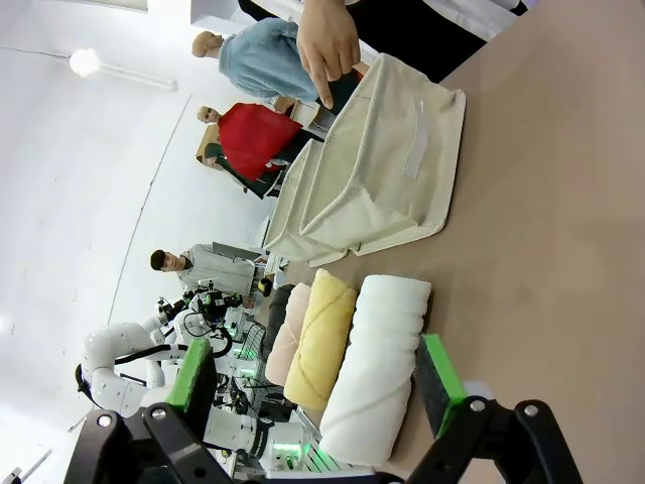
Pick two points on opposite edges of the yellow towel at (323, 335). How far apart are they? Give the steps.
Real span ≈ 21.7 cm
Endpoints: (304, 406), (339, 279)
Apparent span = √((339 - 304)² + (406 - 279)²) = 132 px
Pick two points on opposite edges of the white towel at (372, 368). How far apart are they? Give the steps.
Real span ≈ 7.5 cm
Endpoints: (344, 360), (409, 379)
Apparent span = √((409 - 344)² + (379 - 360)²) = 68 px
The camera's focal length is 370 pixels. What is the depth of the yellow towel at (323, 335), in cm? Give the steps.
Distance from the camera = focal length · real span / apparent span = 370 · 21.7 / 132 = 60.8 cm
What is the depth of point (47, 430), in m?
2.983
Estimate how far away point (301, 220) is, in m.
0.661
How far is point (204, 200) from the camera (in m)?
4.867
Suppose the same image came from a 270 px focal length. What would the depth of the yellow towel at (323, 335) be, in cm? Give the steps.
Distance from the camera = focal length · real span / apparent span = 270 · 21.7 / 132 = 44.4 cm
